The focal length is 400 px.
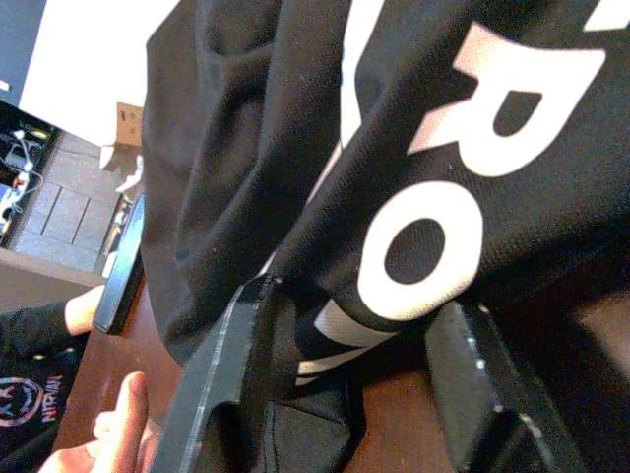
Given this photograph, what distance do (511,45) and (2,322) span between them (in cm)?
77.1

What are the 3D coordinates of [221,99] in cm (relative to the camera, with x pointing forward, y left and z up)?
(13.2, 3.2, 4.5)

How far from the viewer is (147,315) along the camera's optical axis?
383mm

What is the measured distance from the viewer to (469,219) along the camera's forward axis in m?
0.08

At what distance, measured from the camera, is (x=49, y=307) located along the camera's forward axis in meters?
0.63

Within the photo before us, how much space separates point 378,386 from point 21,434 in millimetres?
674

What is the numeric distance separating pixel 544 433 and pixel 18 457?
29.39 inches

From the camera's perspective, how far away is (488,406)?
0.217ft

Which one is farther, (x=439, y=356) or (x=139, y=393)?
(x=139, y=393)

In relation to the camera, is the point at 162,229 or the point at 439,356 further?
the point at 162,229

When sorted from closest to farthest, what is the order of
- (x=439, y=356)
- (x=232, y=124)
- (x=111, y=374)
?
(x=439, y=356) → (x=232, y=124) → (x=111, y=374)

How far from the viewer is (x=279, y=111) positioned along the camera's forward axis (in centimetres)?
11.6

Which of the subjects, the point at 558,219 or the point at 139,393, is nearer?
the point at 558,219

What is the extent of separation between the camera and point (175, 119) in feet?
0.64

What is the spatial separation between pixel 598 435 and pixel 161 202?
19.7 cm

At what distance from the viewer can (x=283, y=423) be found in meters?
0.18

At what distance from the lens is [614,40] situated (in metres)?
0.07

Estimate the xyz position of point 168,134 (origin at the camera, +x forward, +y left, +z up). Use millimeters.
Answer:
(199, 74, 50)

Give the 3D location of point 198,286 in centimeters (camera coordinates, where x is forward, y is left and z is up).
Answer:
(14.7, 4.4, -1.9)

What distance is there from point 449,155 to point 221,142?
8.2cm

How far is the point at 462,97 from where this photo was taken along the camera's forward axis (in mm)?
87

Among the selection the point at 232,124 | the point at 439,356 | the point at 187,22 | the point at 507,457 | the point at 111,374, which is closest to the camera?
the point at 507,457
